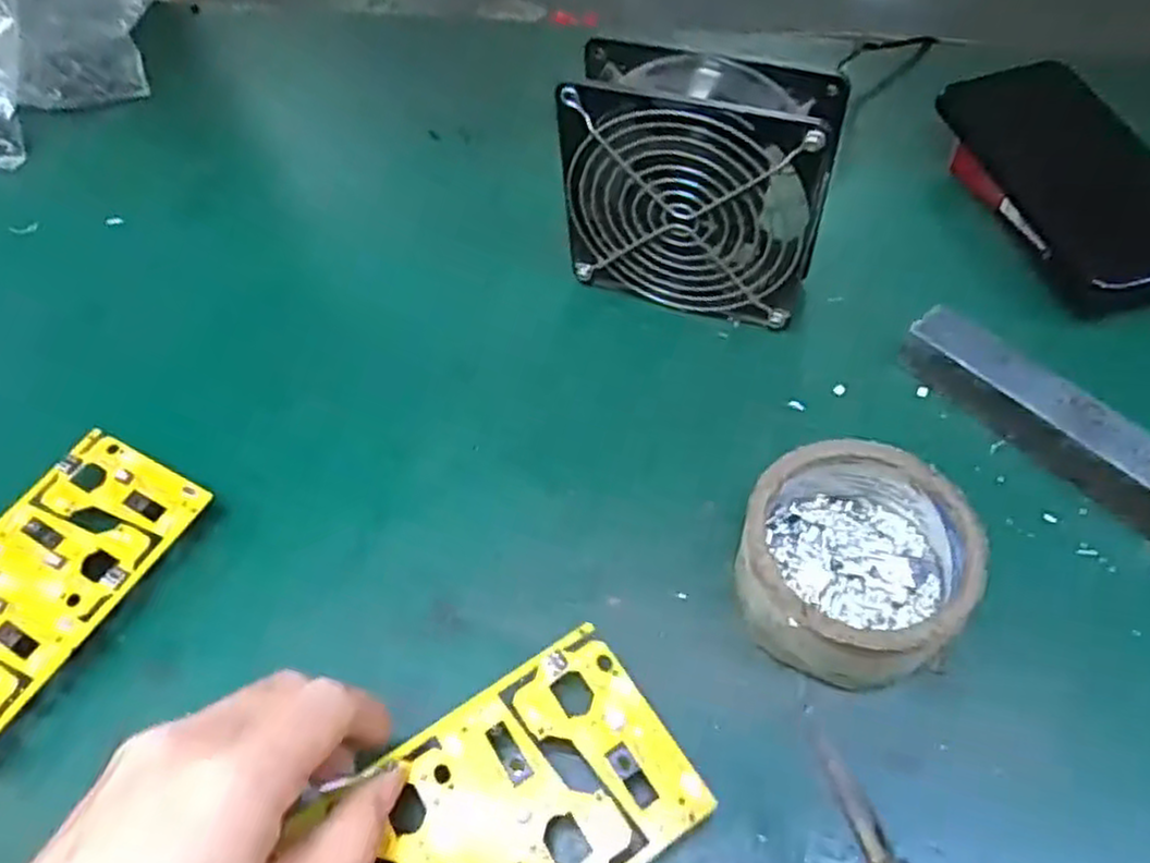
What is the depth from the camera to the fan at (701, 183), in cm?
38.5
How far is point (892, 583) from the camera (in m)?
0.29
